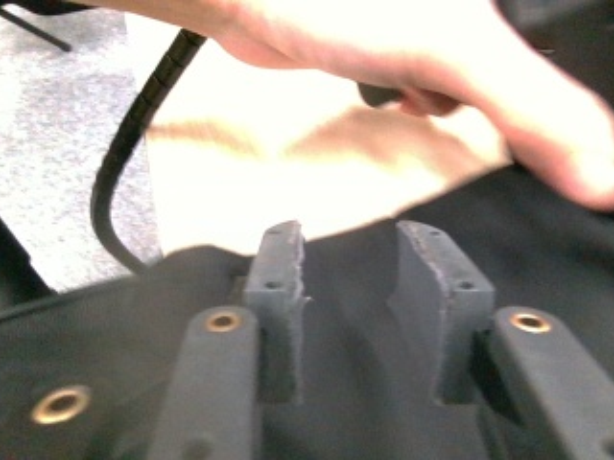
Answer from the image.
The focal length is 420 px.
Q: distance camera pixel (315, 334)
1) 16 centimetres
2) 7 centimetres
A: 1)
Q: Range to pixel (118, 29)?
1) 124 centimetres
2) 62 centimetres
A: 1)
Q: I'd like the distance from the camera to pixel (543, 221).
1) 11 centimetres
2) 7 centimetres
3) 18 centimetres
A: 3)
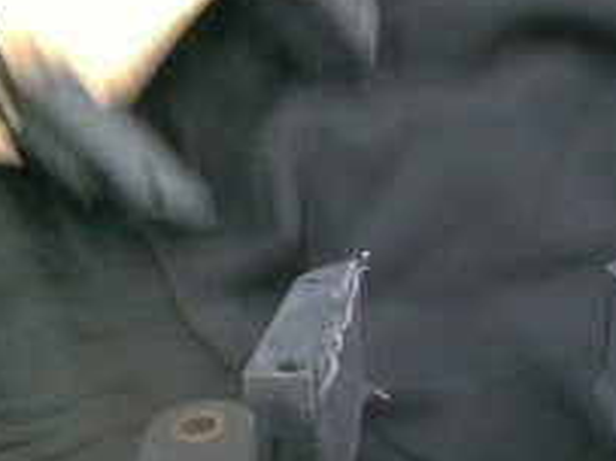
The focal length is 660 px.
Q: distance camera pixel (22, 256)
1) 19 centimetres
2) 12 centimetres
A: 1)
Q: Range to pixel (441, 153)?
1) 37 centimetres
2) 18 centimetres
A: 2)
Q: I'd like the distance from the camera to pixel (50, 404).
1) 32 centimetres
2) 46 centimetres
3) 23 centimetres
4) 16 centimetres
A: 4)
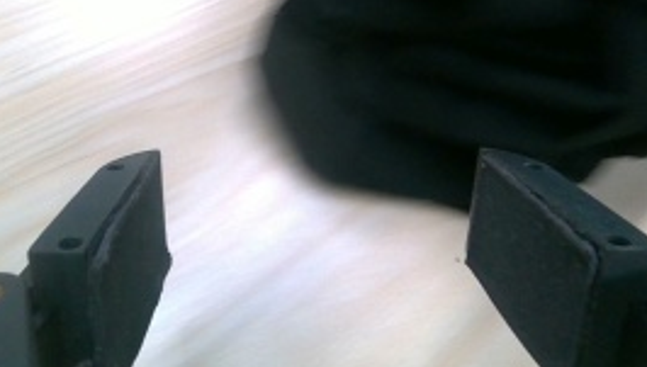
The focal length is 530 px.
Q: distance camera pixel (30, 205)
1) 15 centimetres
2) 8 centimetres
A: 1)
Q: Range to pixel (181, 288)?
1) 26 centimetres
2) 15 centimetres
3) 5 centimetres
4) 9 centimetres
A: 2)
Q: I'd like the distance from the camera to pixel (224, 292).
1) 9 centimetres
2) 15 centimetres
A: 2)
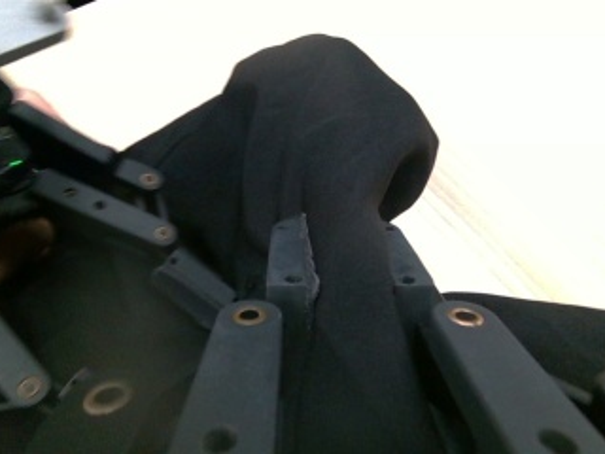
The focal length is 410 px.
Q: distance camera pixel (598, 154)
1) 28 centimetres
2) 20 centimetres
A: 2)
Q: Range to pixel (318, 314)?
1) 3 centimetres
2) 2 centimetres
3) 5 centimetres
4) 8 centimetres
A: 4)
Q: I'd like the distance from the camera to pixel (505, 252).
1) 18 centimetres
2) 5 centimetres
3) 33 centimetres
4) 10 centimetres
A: 1)
